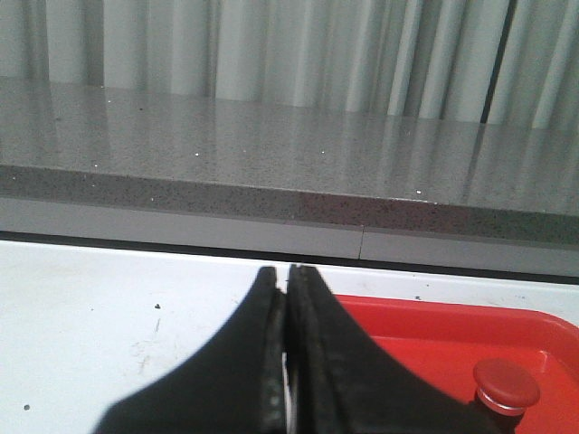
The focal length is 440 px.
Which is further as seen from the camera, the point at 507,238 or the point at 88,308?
the point at 507,238

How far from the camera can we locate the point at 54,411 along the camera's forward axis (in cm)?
31.9

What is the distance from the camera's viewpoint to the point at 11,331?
39.5 centimetres

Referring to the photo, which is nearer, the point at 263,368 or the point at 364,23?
the point at 263,368

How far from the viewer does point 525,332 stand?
430mm

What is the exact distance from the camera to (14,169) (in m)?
0.520

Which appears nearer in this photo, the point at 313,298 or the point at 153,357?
the point at 313,298

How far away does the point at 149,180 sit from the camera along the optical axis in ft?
1.713

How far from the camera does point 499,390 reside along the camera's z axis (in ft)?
0.883

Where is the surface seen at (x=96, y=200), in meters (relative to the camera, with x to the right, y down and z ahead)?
(-0.232, 0.004, 0.535)

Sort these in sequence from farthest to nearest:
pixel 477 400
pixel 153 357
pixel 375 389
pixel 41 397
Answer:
pixel 153 357, pixel 41 397, pixel 477 400, pixel 375 389

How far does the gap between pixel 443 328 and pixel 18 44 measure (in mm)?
1135

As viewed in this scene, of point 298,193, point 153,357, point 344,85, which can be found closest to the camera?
point 153,357

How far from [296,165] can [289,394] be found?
1.738 feet

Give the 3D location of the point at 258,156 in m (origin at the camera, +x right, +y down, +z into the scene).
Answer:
(-0.047, -0.058, 0.647)

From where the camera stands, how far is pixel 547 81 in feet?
3.626

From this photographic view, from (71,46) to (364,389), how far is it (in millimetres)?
1204

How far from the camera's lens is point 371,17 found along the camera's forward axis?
1.015 meters

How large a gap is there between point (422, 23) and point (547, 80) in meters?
0.358

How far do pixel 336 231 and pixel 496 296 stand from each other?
20.0cm

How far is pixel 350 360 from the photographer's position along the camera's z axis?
0.074m

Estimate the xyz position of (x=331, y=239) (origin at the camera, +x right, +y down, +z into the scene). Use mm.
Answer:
(52, 53, 552)

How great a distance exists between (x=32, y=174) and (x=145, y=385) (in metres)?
0.309
